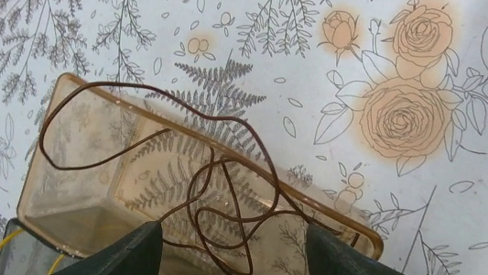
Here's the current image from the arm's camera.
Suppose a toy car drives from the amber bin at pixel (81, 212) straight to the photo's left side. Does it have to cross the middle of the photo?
no
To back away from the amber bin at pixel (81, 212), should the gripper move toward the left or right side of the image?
right
